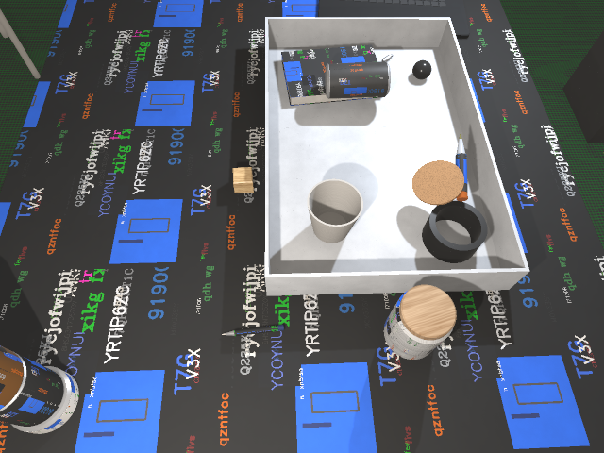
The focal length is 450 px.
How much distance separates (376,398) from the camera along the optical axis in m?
0.656

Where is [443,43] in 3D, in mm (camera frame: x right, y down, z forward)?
(315, -408, 1008)

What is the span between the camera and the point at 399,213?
31.94 inches

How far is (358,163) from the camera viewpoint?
864mm

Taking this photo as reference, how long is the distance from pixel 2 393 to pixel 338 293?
0.459 metres

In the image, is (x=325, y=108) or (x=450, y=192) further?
(x=325, y=108)

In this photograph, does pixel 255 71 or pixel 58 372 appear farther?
pixel 255 71

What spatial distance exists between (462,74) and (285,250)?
0.511 m

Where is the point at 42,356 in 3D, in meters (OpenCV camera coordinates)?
(-0.386, 0.193, 0.672)

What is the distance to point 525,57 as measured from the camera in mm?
2378

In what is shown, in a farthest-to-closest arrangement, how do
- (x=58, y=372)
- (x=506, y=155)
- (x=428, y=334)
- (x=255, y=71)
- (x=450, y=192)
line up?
1. (x=255, y=71)
2. (x=506, y=155)
3. (x=450, y=192)
4. (x=58, y=372)
5. (x=428, y=334)

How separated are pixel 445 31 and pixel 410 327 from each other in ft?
2.323

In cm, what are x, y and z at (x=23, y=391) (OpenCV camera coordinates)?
(-32.0, 18.9, 51.8)

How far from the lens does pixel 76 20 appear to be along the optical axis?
1.051m

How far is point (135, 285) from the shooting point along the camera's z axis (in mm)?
732

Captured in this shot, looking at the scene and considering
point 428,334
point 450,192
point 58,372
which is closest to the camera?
point 428,334

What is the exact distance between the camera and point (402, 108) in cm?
94.0

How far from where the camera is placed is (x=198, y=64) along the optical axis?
0.990 m

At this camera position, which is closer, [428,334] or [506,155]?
[428,334]

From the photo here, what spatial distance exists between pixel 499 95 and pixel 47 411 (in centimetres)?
99.4

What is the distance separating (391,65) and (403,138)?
0.687ft

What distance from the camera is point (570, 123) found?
7.066 ft

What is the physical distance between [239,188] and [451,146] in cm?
42.6
